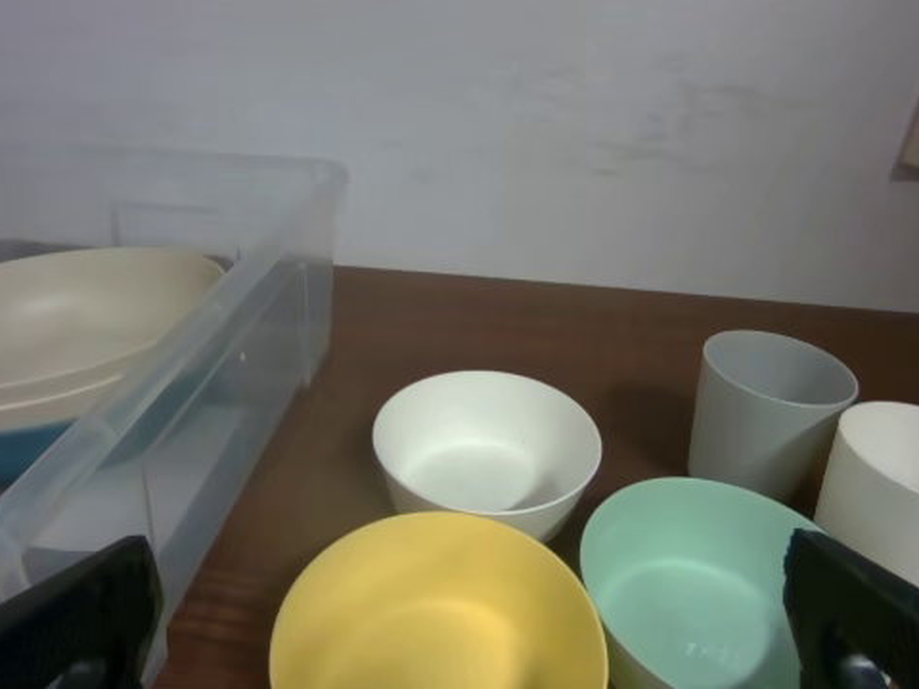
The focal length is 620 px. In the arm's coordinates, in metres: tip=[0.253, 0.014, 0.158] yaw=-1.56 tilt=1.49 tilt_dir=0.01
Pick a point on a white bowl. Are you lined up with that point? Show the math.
White bowl: pixel (487, 441)
Spot straight below the gripper: below the picture
Offset right in the picture: about 0.025 m
Offset up in the picture: about 0.237 m
Picture right, in the arm's axes = (cos(yaw), sin(yaw)) = (cos(-1.56), sin(-1.56)) = (0.011, -1.000)
Picture up, in the arm's axes = (-sin(yaw), cos(yaw)) = (1.000, 0.011)
Move = offset right * picture right + offset up * picture up = 0.025 * (0.011, -1.000) + 0.237 * (1.000, 0.011) = (0.237, -0.022) m
New position = tip + move = (0.253, 0.014) + (0.237, -0.022) = (0.490, -0.008) m
Length of the move = sqrt(0.237^2 + (-0.022)^2) = 0.238 m
Lined up (within 0.02 m)? 0.238 >= 0.02, so no
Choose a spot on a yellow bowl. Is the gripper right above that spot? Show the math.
Yellow bowl: pixel (435, 603)
Spot straight below the gripper: below the picture
Offset right in the picture: about -0.003 m
Offset up in the picture: about 0.120 m
Picture right, in the arm's axes = (cos(yaw), sin(yaw)) = (cos(-1.56), sin(-1.56)) = (0.011, -1.000)
Picture up, in the arm's axes = (-sin(yaw), cos(yaw)) = (1.000, 0.011)
Move = offset right * picture right + offset up * picture up = -0.003 * (0.011, -1.000) + 0.120 * (1.000, 0.011) = (0.120, 0.004) m
New position = tip + move = (0.253, 0.014) + (0.120, 0.004) = (0.373, 0.018) m
Length of the move = sqrt(0.120^2 + 0.004^2) = 0.120 m
Lined up (within 0.02 m)? 0.120 >= 0.02, so no
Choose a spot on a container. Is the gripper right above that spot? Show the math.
Container: pixel (142, 479)
Spot straight below the gripper: below the picture
Offset right in the picture: about -0.107 m
Offset up in the picture: about 0.099 m
Picture right, in the arm's axes = (cos(yaw), sin(yaw)) = (cos(-1.56), sin(-1.56)) = (0.011, -1.000)
Picture up, in the arm's axes = (-sin(yaw), cos(yaw)) = (1.000, 0.011)
Move = offset right * picture right + offset up * picture up = -0.107 * (0.011, -1.000) + 0.099 * (1.000, 0.011) = (0.098, 0.108) m
New position = tip + move = (0.253, 0.014) + (0.098, 0.108) = (0.351, 0.122) m
Length of the move = sqrt(0.098^2 + 0.108^2) = 0.146 m
Lined up (within 0.02 m)? 0.146 >= 0.02, so no
